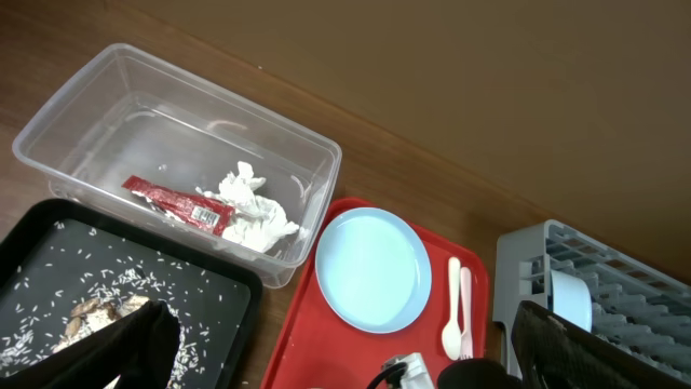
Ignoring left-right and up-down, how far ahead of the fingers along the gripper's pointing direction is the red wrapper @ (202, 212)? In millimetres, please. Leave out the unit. 316
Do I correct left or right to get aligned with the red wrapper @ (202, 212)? left
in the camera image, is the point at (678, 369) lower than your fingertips yes
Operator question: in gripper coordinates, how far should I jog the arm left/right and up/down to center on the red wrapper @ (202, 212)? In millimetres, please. left: 182, then down: 142
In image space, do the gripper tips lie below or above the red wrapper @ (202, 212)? below
